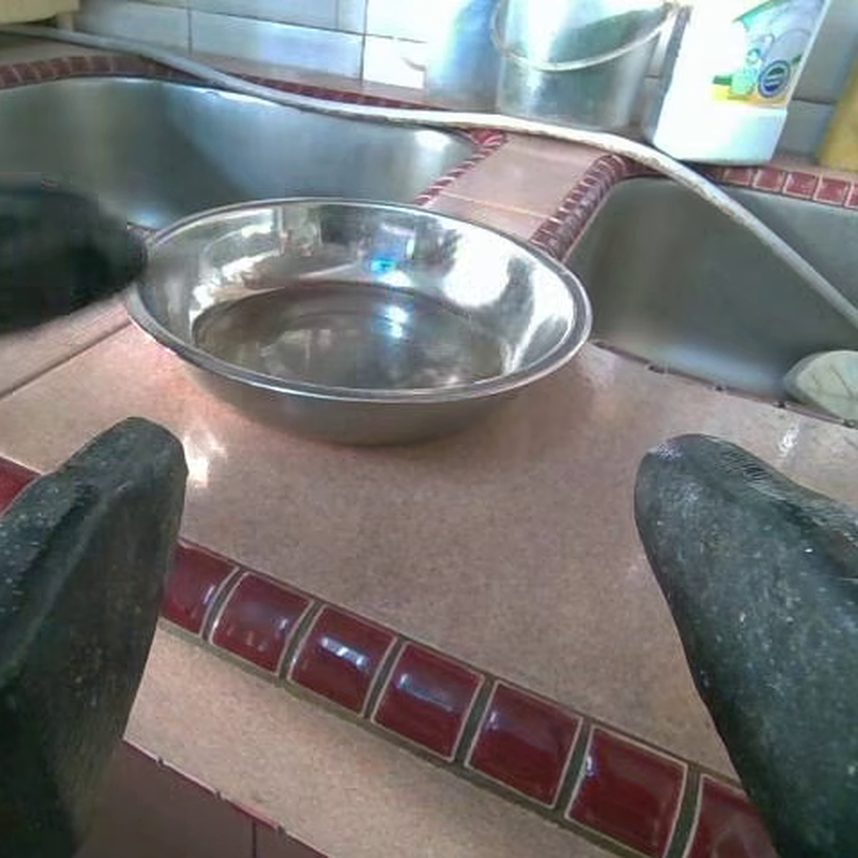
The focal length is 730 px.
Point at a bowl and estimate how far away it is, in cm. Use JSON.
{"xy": [346, 321], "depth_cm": 26.4}
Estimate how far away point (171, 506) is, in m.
0.094
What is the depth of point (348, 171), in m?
0.609
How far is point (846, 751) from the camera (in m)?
0.063
